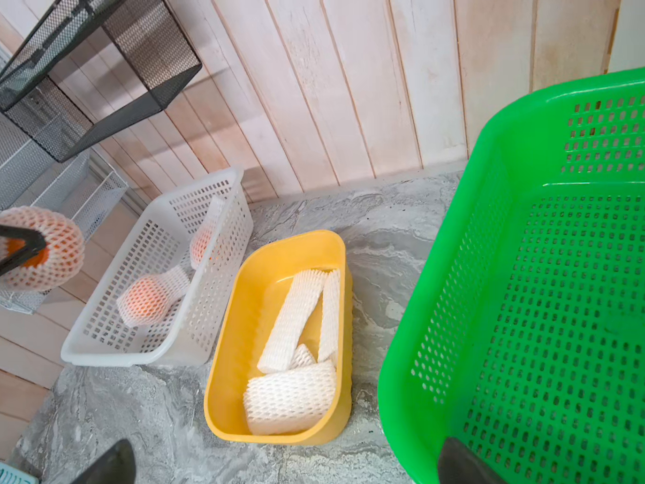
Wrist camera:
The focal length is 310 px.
Prompt: Looking down the gripper's axis, how far ahead of the tips is the green basket at (457,234)?
Response: 206 millimetres in the pointing direction.

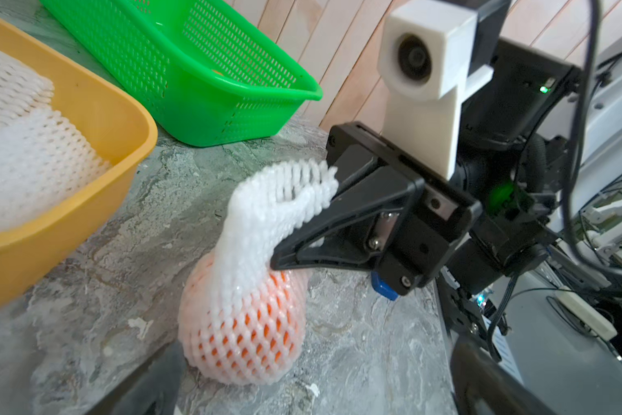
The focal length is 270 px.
Prompt: Looking down the gripper's axis, how far ahead of the tips is the table orange at (244,325)?
Response: 24 millimetres in the pointing direction.

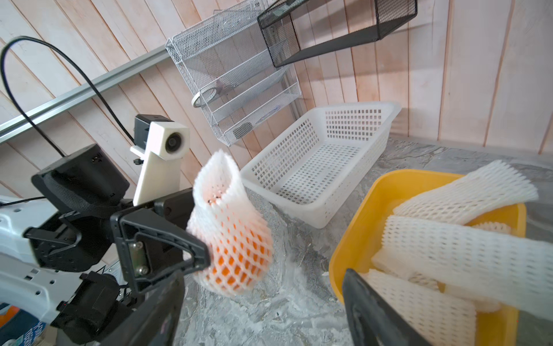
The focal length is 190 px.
Prompt: Looking down the gripper's axis, how far ahead of the tips is the orange at (236,263)?
Response: 39 millimetres in the pointing direction.

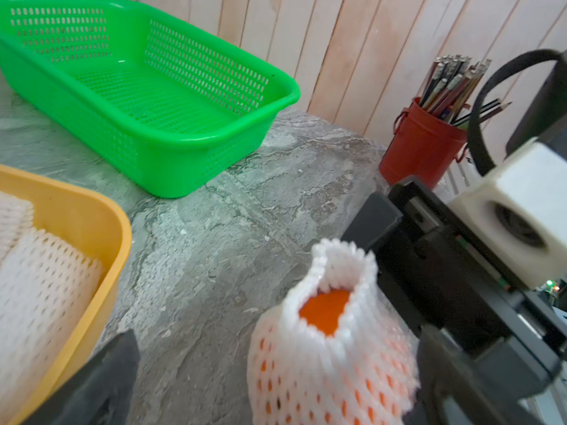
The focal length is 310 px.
Prompt: Looking down the gripper's axis, how far ahead of the tips is the yellow tub at (74,201)?
Response: 123 millimetres in the pointing direction.

